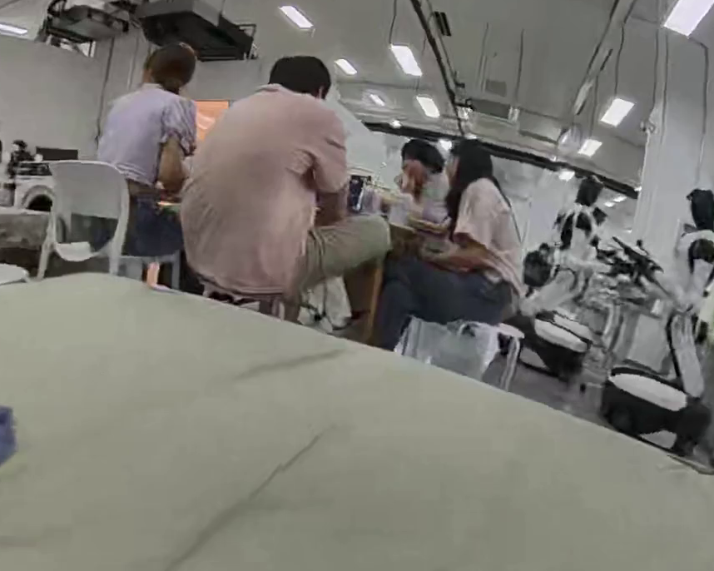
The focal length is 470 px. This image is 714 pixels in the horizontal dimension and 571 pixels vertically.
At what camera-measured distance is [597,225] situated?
11.100 ft

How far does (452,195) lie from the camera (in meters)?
2.04

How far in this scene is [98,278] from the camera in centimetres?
107.8

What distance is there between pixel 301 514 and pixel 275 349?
455mm

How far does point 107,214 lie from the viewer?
1474 millimetres

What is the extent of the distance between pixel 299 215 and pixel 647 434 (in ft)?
7.79

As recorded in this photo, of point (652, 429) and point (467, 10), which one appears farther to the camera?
point (467, 10)

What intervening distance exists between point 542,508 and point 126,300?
0.85m

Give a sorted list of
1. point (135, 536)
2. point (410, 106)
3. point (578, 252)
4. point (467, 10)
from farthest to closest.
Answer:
point (410, 106) > point (467, 10) > point (578, 252) > point (135, 536)

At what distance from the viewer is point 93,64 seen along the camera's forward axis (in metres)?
6.60

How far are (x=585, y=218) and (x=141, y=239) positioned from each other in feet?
10.10

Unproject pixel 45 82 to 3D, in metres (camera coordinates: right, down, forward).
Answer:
(-4.400, -3.415, 5.866)

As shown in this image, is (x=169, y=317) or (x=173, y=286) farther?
(x=173, y=286)

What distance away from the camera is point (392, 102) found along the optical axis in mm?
8120

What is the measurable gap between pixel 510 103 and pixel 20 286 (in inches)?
330.03

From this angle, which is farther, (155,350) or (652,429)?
(652,429)

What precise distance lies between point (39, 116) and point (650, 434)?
26.273 feet

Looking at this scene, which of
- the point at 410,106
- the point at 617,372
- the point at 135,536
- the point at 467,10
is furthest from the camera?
the point at 410,106

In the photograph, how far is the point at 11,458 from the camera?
305 mm

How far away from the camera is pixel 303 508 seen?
0.36 metres

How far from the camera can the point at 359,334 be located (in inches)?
81.18

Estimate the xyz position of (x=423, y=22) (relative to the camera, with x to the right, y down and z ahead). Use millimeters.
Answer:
(1049, -3572, 5977)

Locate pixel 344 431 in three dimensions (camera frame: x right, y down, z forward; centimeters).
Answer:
(-1.2, 16.9, 53.6)
